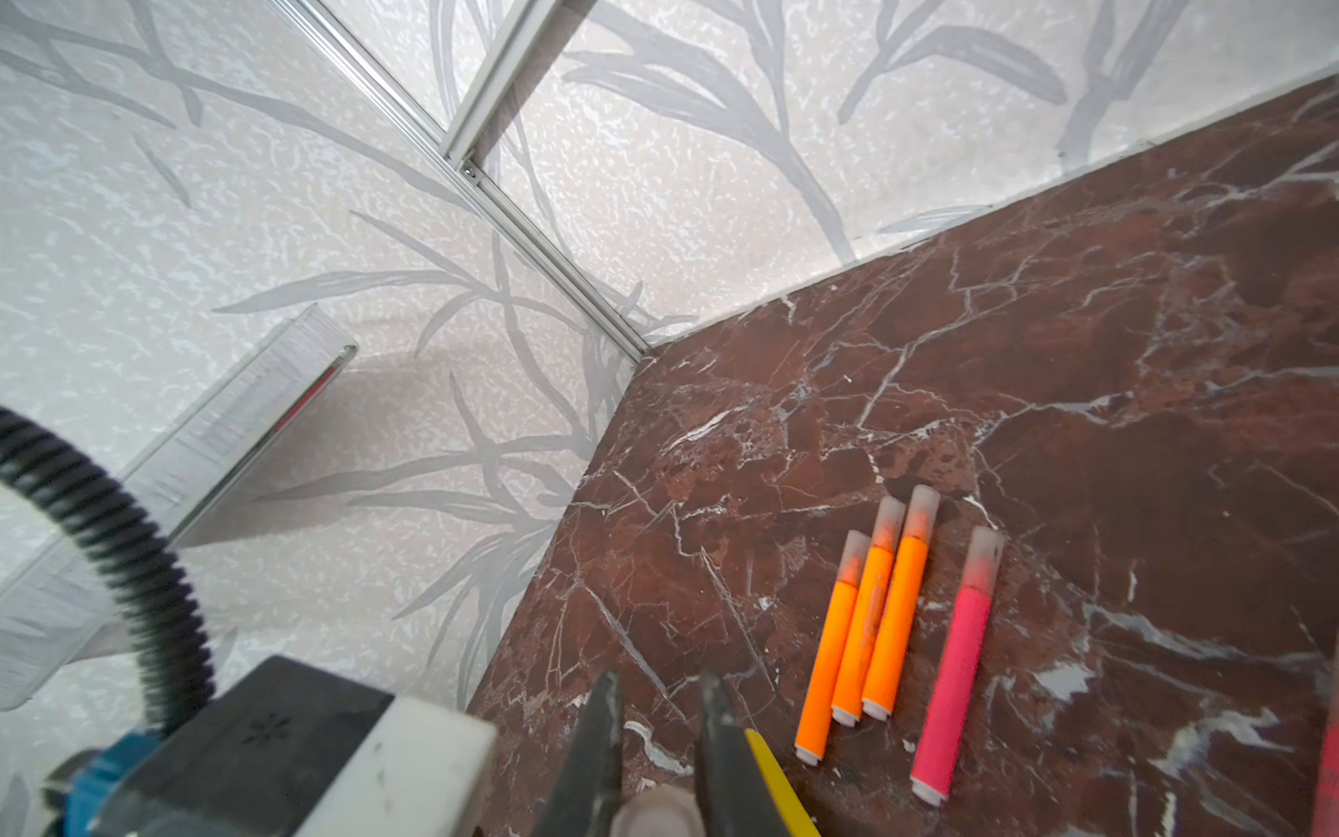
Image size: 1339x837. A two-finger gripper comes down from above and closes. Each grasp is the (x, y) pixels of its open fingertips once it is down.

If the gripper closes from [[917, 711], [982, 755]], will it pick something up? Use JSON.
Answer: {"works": true}

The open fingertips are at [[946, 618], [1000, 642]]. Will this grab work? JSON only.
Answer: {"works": true}

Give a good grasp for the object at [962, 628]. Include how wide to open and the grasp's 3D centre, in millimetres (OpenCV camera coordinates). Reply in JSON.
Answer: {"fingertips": [[930, 643], [1005, 671]], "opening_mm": 35, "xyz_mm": [164, 115, 246]}

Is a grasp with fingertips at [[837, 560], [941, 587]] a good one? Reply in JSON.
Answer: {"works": true}

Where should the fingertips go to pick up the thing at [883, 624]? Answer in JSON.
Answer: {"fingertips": [[824, 605], [932, 635]]}

